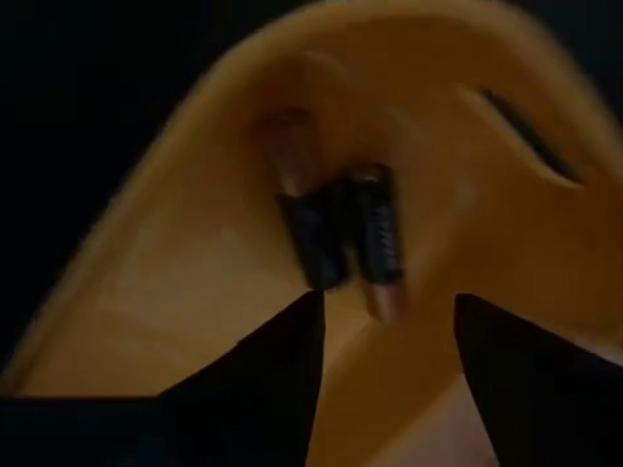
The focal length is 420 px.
1. Which is nearer to us in this shot, pixel (412, 341) or pixel (308, 101)?
pixel (308, 101)
2. Range to pixel (155, 296) in millimetres? Leave out the unit.
125
3. I want to know how far pixel (209, 223) is from the camera. (in millimetres) Leave out the unit.
116
4. what's the real distance pixel (436, 276) to pixel (308, 101)
(in millimetres) Leave out the unit.
71
5. camera to pixel (436, 276) distance pls
(in millimetres) Leave out the unit.
136
